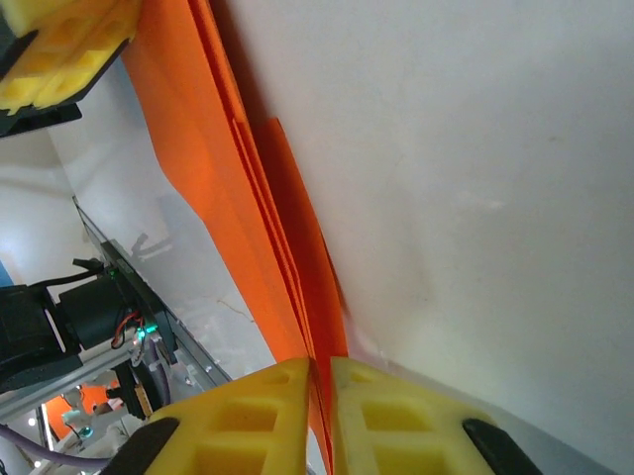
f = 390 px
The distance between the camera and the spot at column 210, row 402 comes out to 69 millimetres.
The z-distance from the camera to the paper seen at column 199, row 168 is 132 millimetres.
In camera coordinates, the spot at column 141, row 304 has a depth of 369 millimetres.
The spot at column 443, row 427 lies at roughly 62 millimetres from the camera.
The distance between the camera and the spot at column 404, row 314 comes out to 79 millimetres.
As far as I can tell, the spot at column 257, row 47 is 84 millimetres from the camera.
